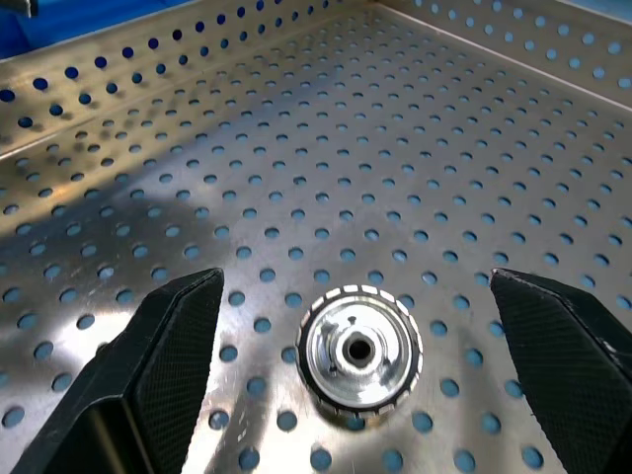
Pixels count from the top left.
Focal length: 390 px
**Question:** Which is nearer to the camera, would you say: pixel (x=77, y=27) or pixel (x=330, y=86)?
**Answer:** pixel (x=77, y=27)

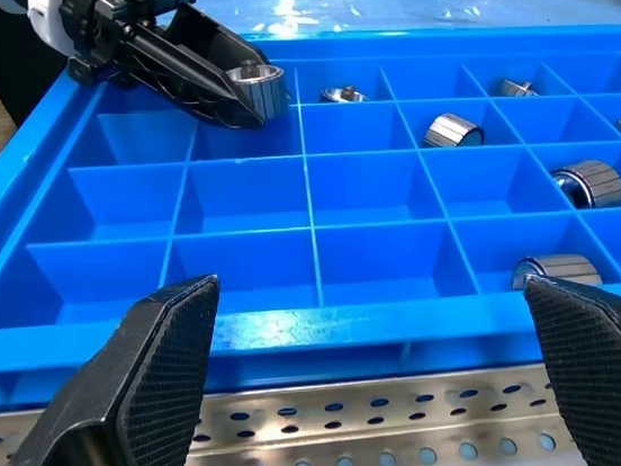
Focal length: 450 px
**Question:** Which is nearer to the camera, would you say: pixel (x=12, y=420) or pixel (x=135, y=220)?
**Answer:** pixel (x=12, y=420)

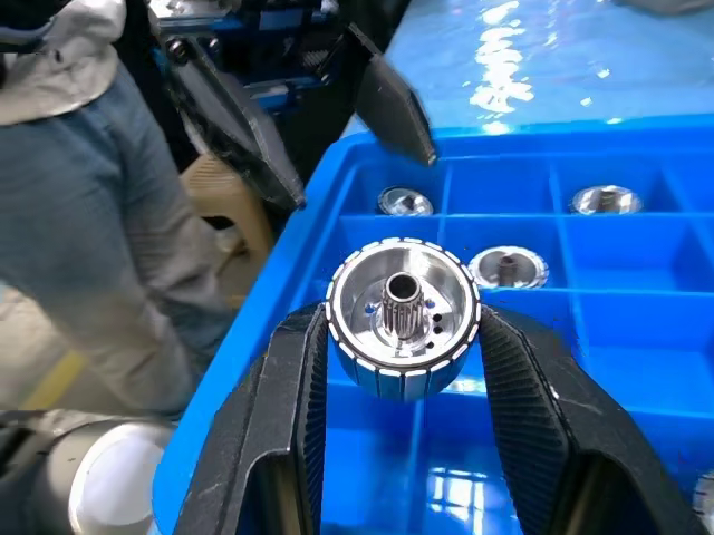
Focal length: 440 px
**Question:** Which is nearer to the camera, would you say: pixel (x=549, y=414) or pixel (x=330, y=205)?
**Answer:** pixel (x=549, y=414)

